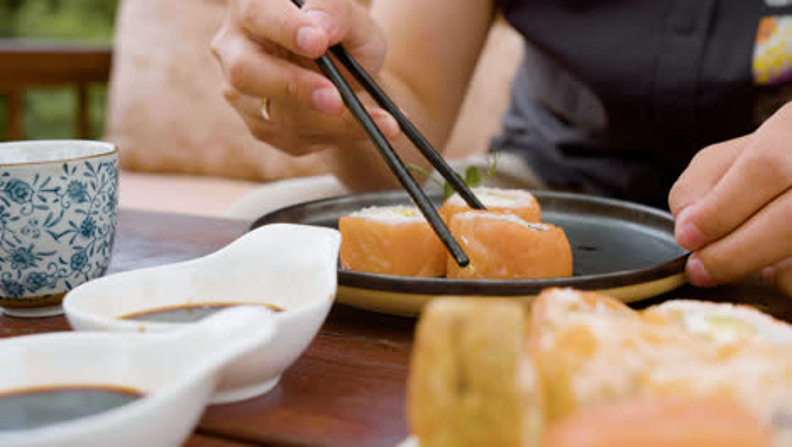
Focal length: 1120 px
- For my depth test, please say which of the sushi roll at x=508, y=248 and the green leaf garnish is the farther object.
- the green leaf garnish
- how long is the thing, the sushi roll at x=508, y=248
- 0.053 m
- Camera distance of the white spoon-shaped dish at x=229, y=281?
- 0.429 m
